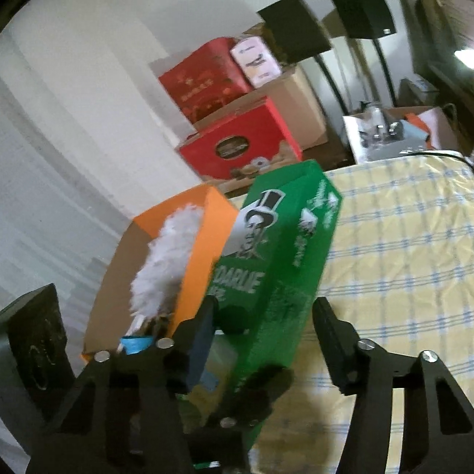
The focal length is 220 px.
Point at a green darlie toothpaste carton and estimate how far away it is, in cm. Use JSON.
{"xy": [269, 267], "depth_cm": 11.2}
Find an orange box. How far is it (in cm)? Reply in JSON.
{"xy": [109, 319], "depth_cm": 33.1}
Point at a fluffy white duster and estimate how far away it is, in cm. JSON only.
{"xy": [156, 283], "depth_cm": 29.8}
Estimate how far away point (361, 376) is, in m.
0.064
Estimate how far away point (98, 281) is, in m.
0.468
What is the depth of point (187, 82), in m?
0.522
